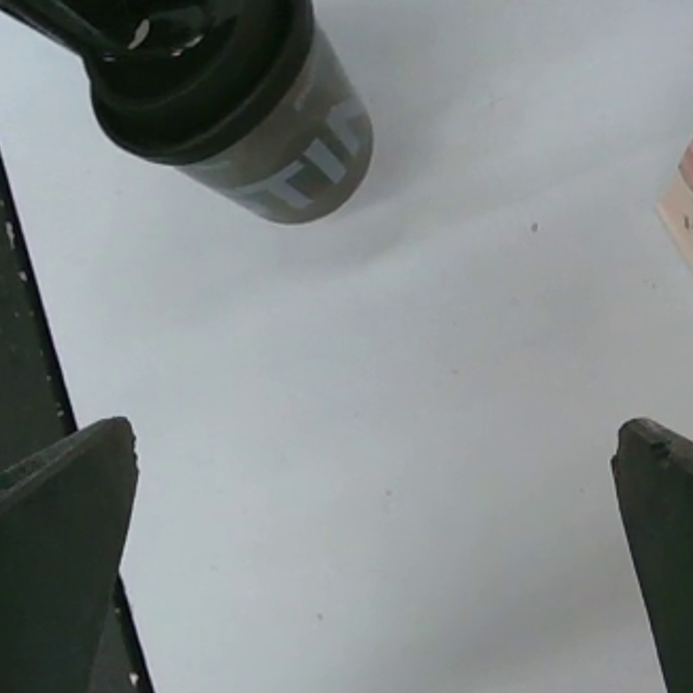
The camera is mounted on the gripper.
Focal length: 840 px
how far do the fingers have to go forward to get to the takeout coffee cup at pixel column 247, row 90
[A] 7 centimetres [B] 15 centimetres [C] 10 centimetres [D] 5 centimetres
[B]

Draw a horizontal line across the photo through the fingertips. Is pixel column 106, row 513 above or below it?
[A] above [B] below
[B]

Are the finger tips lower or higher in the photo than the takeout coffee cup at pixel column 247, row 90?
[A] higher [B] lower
[B]

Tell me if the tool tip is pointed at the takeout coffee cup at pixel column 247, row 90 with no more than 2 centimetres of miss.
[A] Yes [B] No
[B]

